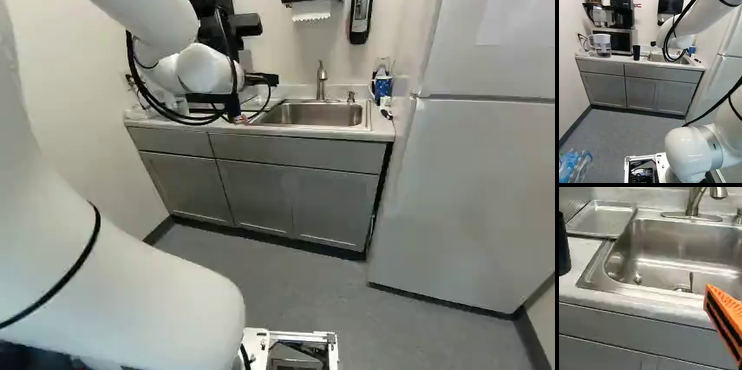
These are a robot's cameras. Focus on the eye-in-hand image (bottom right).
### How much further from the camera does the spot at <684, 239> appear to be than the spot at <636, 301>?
372 mm

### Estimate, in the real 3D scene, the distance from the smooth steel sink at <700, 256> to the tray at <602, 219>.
470 mm

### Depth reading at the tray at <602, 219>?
788 mm

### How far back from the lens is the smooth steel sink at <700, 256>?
896 mm

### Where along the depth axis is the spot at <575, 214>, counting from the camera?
759 mm

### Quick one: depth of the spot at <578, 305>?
505 mm

